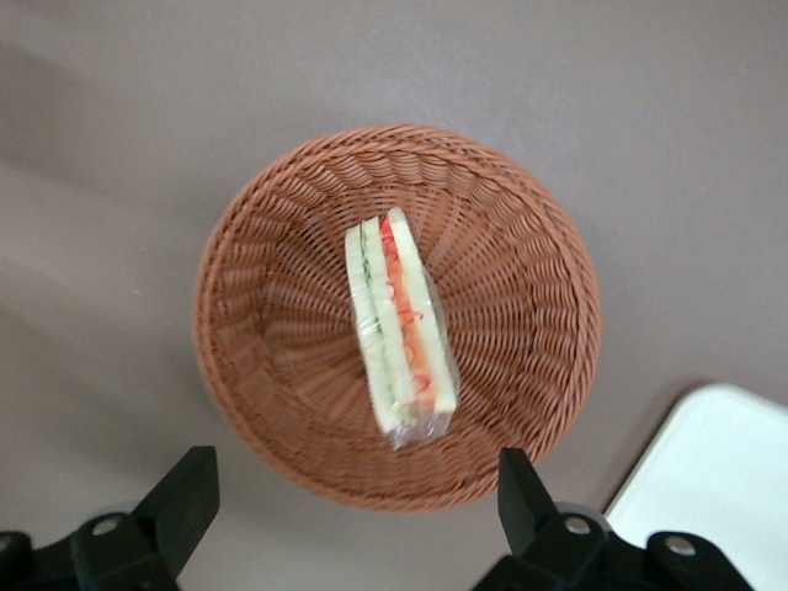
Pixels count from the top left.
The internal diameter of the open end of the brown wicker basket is 275mm.
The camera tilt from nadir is 14 deg.
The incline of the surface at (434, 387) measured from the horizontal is 35 deg.
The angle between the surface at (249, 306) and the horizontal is 56 deg.
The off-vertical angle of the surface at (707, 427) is 90 deg.
